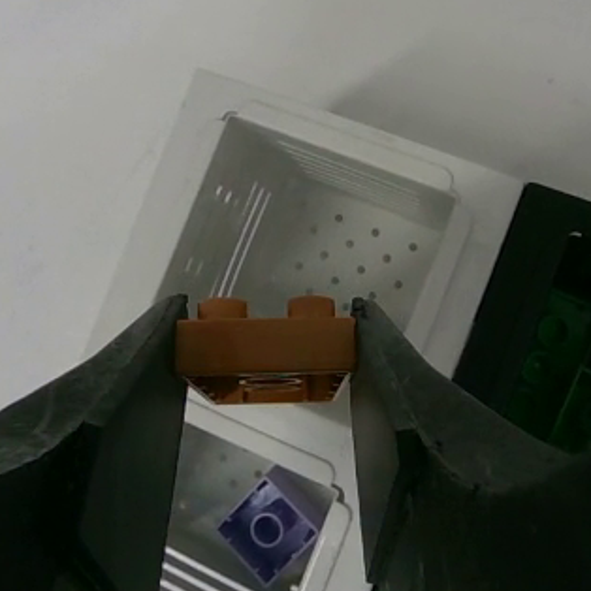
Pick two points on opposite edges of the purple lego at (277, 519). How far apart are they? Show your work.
Physical size ≈ 3.5 cm
Opposite edges: (240, 557), (302, 495)
Size in the image = √((302 − 240)² + (557 − 495)²) = 88 px
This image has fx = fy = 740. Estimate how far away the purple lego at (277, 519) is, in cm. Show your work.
Depth = focal length × physical size ÷ size in the image = 740 × 3.5 ÷ 88 = 29.4 cm
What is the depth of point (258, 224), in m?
0.313
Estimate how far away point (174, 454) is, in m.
0.127
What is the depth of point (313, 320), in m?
0.134
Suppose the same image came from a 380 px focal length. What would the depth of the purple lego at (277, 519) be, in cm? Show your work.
Depth = focal length × physical size ÷ size in the image = 380 × 3.5 ÷ 88 = 15.1 cm
